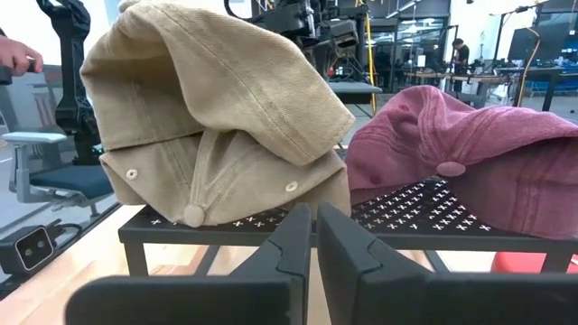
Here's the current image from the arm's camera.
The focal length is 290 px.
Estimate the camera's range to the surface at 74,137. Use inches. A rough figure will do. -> 29in.
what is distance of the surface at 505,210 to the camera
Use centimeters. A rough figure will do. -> 23cm.
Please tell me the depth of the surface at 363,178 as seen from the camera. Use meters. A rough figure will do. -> 0.27m.
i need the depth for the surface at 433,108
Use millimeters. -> 237mm.
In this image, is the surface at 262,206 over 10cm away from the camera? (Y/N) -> Y.
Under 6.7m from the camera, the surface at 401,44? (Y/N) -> Y.
